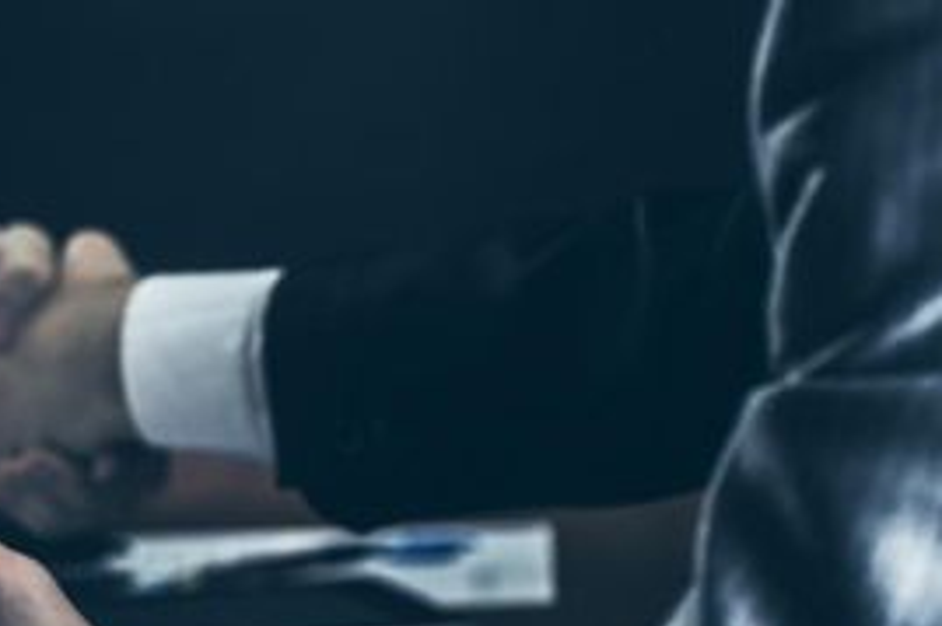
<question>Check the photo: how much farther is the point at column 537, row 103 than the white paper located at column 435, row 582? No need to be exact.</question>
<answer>Something like 2 feet.</answer>
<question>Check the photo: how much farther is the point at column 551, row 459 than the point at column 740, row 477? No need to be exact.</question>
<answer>Something like 2 feet.</answer>
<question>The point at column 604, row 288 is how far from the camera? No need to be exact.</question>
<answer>Roughly 6 feet from the viewpoint.</answer>
